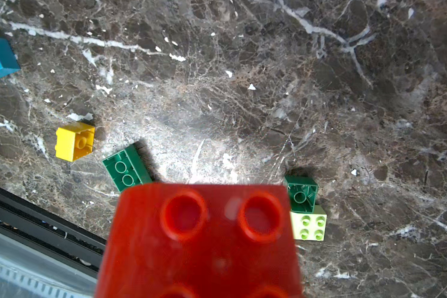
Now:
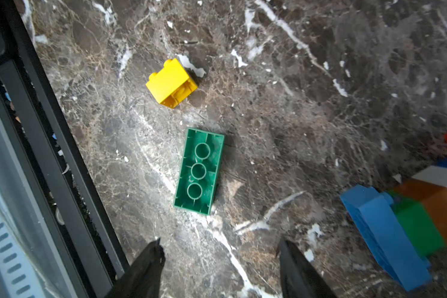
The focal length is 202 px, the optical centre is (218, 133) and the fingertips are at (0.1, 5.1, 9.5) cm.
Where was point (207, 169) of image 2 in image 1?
[132, 174]
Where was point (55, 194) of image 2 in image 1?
[72, 252]
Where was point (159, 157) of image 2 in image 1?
[108, 186]
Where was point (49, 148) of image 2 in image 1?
[46, 230]
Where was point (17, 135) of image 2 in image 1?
[23, 237]
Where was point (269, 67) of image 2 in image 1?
[125, 79]
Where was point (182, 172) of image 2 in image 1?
[119, 188]
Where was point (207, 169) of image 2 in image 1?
[131, 174]
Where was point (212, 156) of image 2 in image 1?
[129, 165]
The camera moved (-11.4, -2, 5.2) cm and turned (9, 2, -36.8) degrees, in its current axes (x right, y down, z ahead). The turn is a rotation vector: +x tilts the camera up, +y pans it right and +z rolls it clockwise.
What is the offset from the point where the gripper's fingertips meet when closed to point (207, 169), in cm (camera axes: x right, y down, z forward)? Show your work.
Same point in image 1: (132, 174)
Lens distortion: small
With the camera's turn undone = (132, 174) rotated by (-9, -2, 36.8) degrees = (104, 141)
Disparity in x = 104 − 207 = -103 px
Pixels from centre = 104 − 218 = -114 px
Depth = (focal length × move right − pixels from centre × move ahead) / disparity = (202 × (-11.4) − (-114) × 5.2) / (-103) = (-2302.8 − (-592.8)) / (-103) = -1710 / (-103) = 16.6 cm
Right of the camera ≈ -0.8 cm
Down from the camera ≈ 2.8 cm
Offset = (right, down, depth) − fingertips = (-0.8, 2.8, 16.6) − (0.1, 5.1, 9.5) = (-0.9, -2.3, 7.1) cm
Between the fingers? no
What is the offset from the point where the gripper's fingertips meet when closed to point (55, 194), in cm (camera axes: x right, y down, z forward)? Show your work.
Same point in image 1: (72, 252)
Lens distortion: small, but non-square pixels can throw off triangulation
Depth ≈ 20.7 cm
Right of the camera ≈ -16.8 cm
Down from the camera ≈ 5.8 cm
Offset = (right, down, depth) − fingertips = (-16.8, 5.8, 20.7) − (0.1, 5.1, 9.5) = (-16.9, 0.7, 11.2) cm
Between the fingers? no
